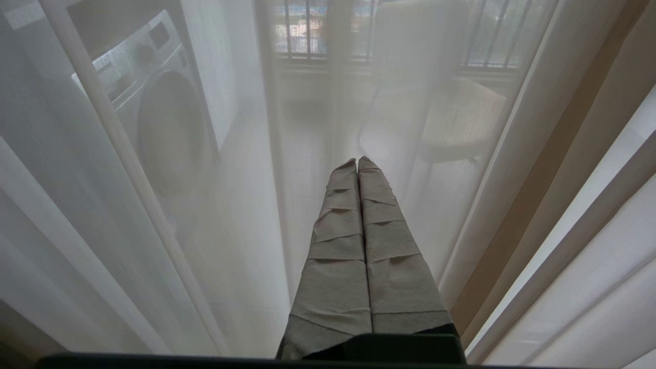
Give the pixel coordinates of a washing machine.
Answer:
[154,112]

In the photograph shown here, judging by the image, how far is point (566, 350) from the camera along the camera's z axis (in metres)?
0.746
